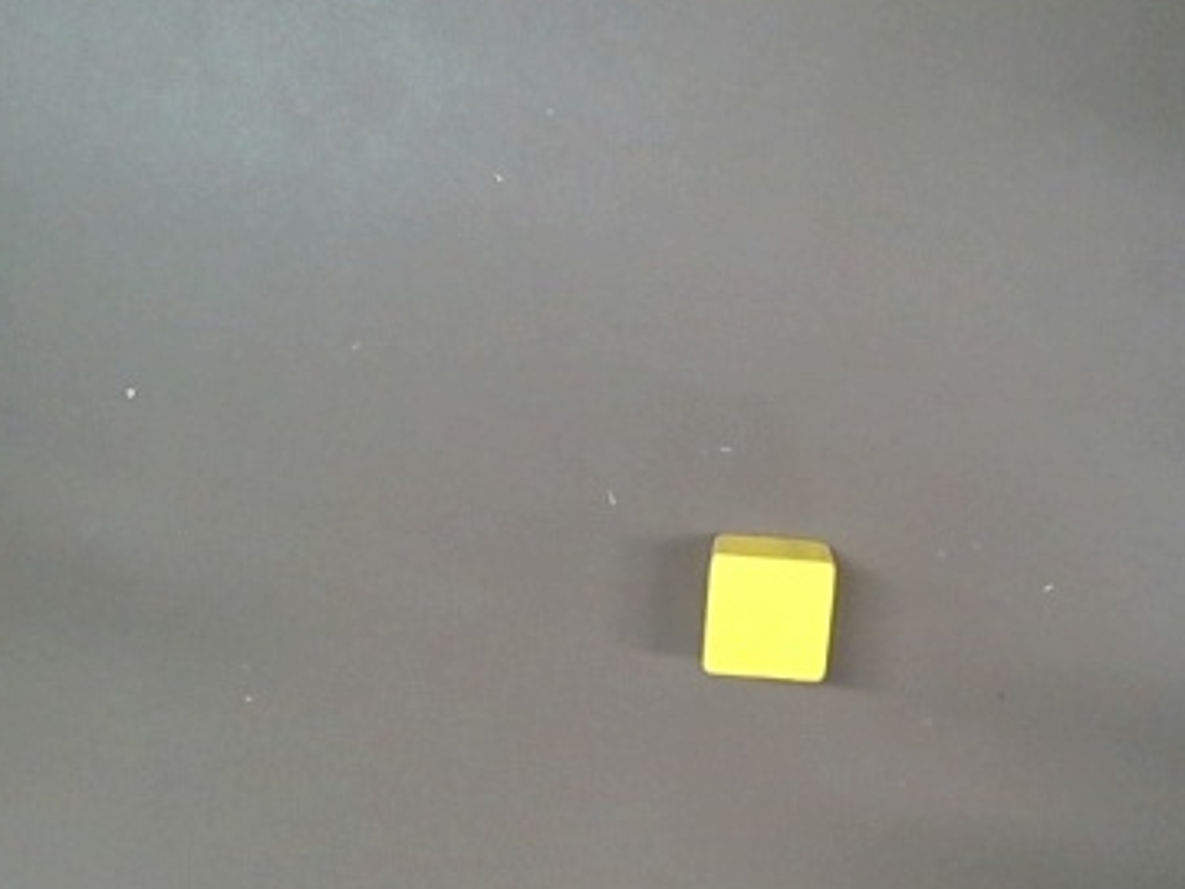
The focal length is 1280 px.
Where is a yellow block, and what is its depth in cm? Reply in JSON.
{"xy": [771, 587], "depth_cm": 50.9}
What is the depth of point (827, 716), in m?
0.56
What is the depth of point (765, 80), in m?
0.52
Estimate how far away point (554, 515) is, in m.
0.56
